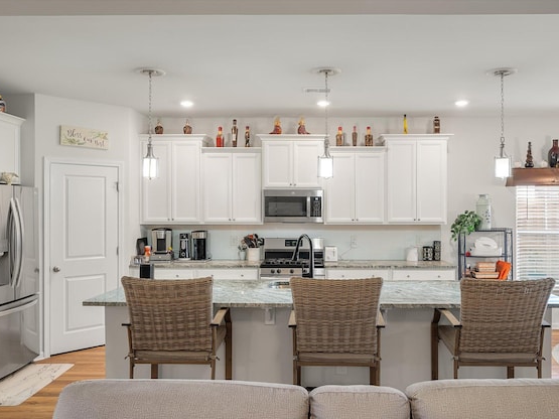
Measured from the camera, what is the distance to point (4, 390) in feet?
13.0

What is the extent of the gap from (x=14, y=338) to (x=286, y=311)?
2.49 meters

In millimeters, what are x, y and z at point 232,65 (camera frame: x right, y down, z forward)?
(-362, -1097, 3948)

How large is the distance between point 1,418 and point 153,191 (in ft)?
9.53

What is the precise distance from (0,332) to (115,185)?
6.22 feet

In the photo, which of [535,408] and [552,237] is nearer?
[535,408]

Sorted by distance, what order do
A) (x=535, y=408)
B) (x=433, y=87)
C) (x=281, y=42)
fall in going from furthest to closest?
1. (x=433, y=87)
2. (x=281, y=42)
3. (x=535, y=408)

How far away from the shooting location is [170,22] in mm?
3032

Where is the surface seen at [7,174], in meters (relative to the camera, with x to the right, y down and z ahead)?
(-2.34, -0.30, 4.41)

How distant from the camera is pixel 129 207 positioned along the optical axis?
18.3 ft

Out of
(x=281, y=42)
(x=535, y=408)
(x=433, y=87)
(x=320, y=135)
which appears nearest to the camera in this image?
(x=535, y=408)

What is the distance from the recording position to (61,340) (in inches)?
198

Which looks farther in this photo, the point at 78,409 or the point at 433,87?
the point at 433,87

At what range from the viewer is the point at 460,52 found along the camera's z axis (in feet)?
11.9

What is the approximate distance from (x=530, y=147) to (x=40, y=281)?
5.48 meters

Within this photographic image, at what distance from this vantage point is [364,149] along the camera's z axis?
5825 millimetres

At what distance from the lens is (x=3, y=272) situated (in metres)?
4.13

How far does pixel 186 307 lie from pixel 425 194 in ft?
12.4

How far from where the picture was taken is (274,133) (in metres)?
5.81

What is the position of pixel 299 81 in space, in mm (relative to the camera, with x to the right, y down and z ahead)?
(171, -1091, 4403)

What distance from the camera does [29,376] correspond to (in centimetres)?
432

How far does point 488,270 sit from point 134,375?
410 centimetres
